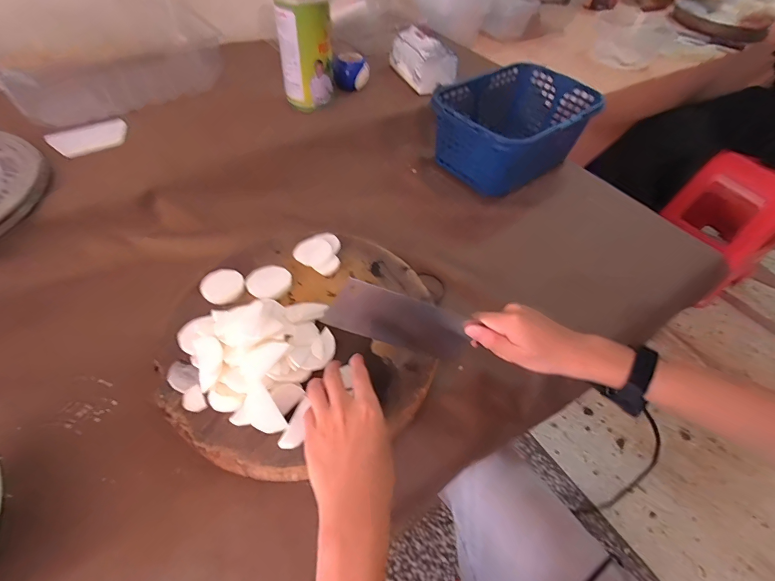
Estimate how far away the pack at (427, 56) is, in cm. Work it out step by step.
Endpoints: (399, 31), (451, 83)
Actual size: about 16.7 cm
Size in pixels = sqrt((451 - 399)^2 + (83 - 31)^2) = 74 px
Focal length: about 380 px
Depth = focal length * actual size / size in pixels = 380 * 16.7 / 74 = 85.8 cm
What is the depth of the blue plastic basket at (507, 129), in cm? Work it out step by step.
Endpoints: (431, 104), (604, 104)
Actual size: about 36.1 cm
Size in pixels = 604 - 431 = 173 px
Depth = focal length * actual size / size in pixels = 380 * 36.1 / 173 = 79.3 cm
